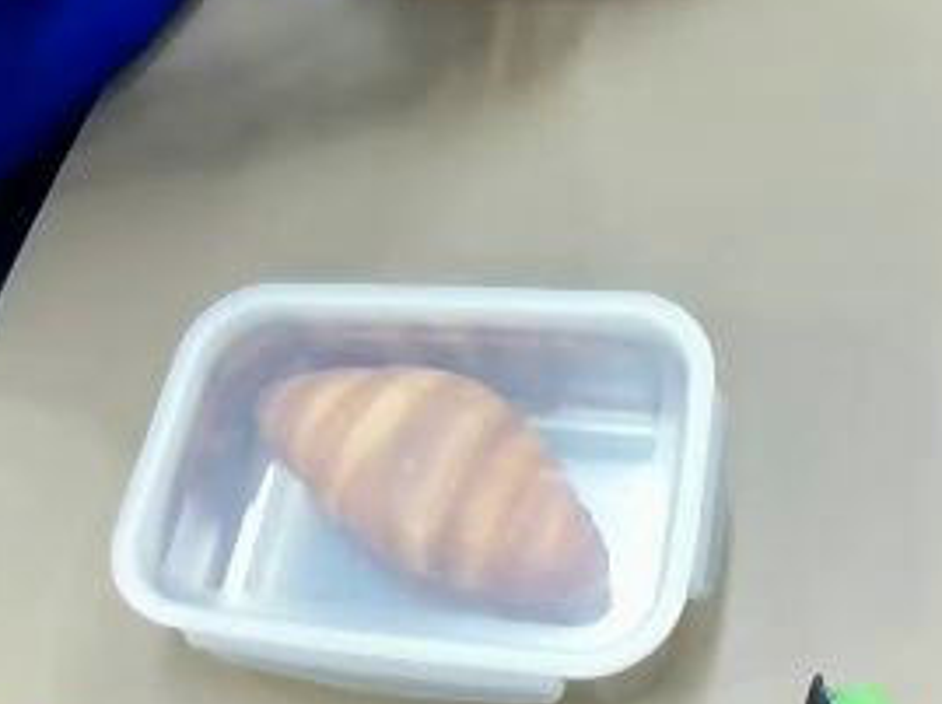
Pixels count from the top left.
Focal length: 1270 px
The container at (229,558) is fixed in place; which horizontal direction should the croissant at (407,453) be shifted to reach it? Answer: left
Is the croissant too wide to fit between gripper fingers opened all the way to 32 mm? True or false? Answer: True.
